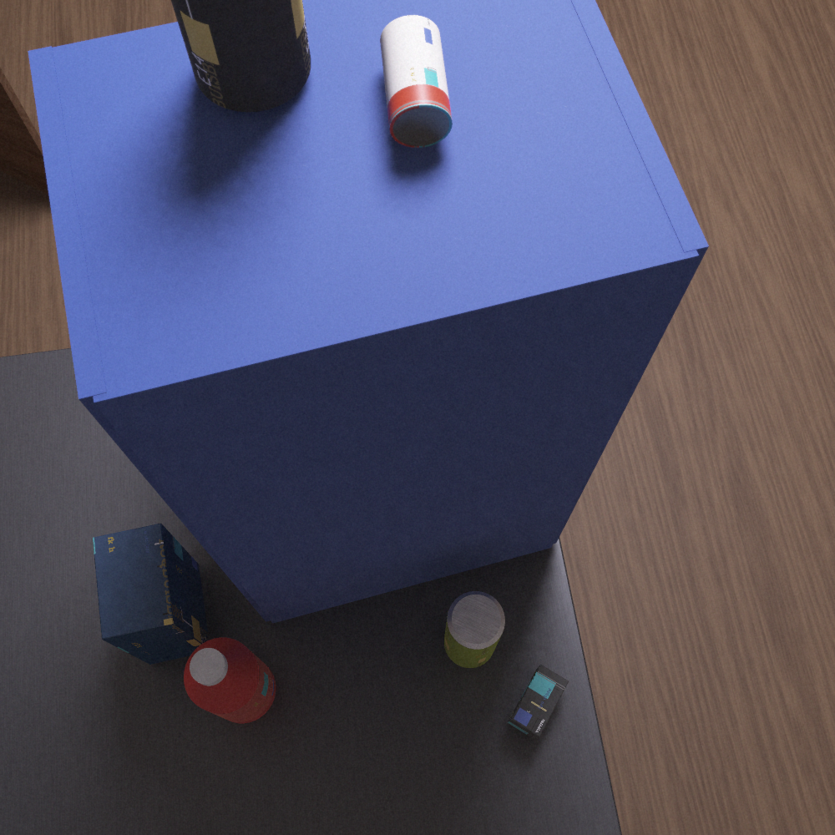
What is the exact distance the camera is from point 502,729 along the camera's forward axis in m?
0.941

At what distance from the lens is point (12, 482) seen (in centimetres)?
104.4

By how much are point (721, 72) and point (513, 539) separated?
152.9cm

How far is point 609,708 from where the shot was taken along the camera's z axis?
1.532 m

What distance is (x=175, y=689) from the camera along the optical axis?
0.958 metres

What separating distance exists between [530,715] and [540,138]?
59.8cm

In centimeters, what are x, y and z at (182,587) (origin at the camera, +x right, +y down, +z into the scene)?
(-22.6, 16.3, 89.6)

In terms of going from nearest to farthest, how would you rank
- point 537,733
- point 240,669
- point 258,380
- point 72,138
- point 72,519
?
1. point 258,380
2. point 72,138
3. point 240,669
4. point 537,733
5. point 72,519

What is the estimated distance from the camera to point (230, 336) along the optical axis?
1.504 feet

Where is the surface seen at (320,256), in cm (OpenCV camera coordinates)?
(-5.0, -8.2, 47.6)

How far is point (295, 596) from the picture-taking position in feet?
2.961

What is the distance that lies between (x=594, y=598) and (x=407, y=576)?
73.5 cm

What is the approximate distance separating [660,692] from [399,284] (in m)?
1.261

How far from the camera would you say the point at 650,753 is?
150.5 centimetres

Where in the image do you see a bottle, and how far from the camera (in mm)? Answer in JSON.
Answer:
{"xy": [229, 680], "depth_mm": 813}

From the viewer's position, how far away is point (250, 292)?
468 millimetres

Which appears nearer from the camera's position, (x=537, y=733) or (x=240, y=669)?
(x=240, y=669)

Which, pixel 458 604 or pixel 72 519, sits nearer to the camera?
pixel 458 604
